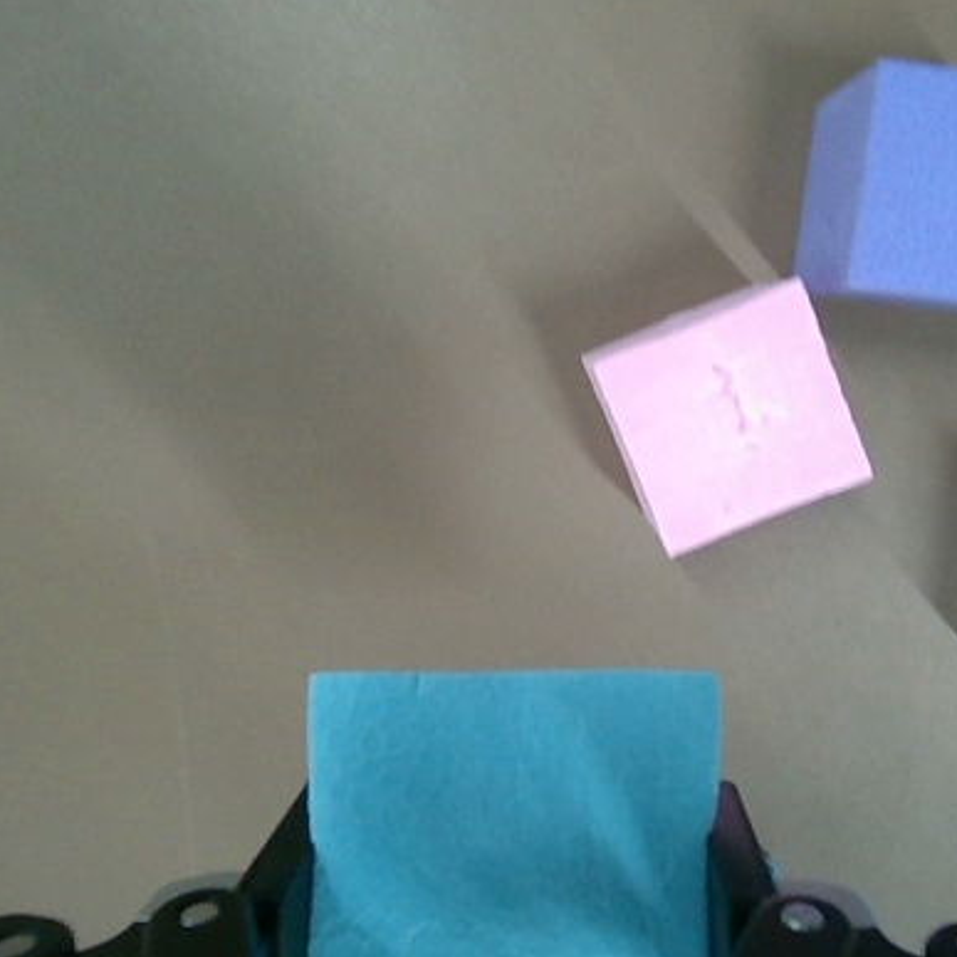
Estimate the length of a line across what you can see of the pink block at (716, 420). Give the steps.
True size: about 6.3 cm
Opposite edges: (622, 457), (834, 374)
Size in pixels = sqrt((834 - 622)^2 + (457 - 374)^2) = 228 px
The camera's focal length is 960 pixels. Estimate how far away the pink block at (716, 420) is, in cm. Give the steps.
Depth = focal length * true size / size in pixels = 960 * 6.3 / 228 = 26.5 cm
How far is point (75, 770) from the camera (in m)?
0.340
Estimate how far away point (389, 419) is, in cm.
32.3
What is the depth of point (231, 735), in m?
0.341
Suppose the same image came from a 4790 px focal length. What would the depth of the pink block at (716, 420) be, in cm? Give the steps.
Depth = focal length * true size / size in pixels = 4790 * 6.3 / 228 = 132.4 cm
